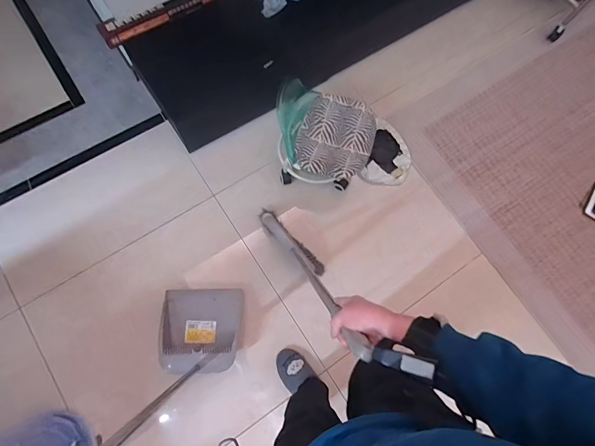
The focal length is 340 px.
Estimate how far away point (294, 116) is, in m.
1.21
